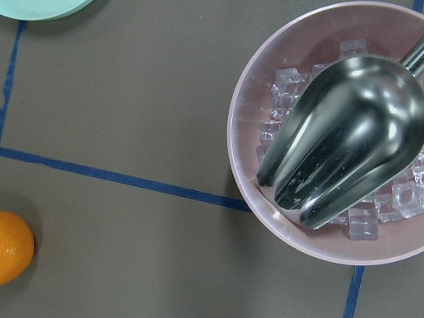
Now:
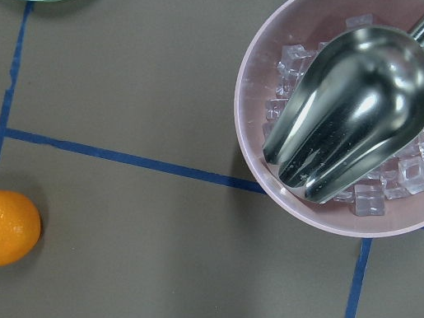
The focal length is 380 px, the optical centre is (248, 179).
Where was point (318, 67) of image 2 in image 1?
[311, 94]
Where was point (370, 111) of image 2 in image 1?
[364, 136]
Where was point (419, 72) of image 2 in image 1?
[412, 99]
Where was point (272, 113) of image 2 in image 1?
[265, 135]
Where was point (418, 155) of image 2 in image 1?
[412, 179]
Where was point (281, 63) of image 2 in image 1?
[275, 85]
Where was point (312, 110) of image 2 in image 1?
[306, 134]
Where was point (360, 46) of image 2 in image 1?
[353, 73]
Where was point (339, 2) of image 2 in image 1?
[333, 27]
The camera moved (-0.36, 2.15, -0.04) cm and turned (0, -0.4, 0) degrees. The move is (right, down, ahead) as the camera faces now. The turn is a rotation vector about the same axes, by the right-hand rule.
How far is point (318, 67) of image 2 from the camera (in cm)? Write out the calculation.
Same point in image 1: (311, 94)
Lens distortion: small
Corrected for the turn = (311, 94) rotated by (0, 0.4, 0) degrees = (314, 94)
Shift in y = 94 - 67 = 27 px
Pixels from centre = 94 - 179 = -85 px
Depth = (focal length * move down - pixels from centre * move ahead) / shift = (380 * 2.15 - (-85) * (-0.04)) / 27 = (817 - 3.4) / 27 = 813.6 / 27 = 30.1 cm
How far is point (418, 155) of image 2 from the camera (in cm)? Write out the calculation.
Same point in image 1: (412, 179)
Lens distortion: small
Corrected for the turn = (412, 179) rotated by (0, 0.4, 0) degrees = (415, 179)
Shift in y = 179 - 155 = 24 px
Pixels from centre = 179 - 179 = 0 px
Depth = (focal length * move down - pixels from centre * move ahead) / shift = (380 * 2.15 - 0 * (-0.04)) / 24 = (817 - 0) / 24 = 817 / 24 = 34.0 cm
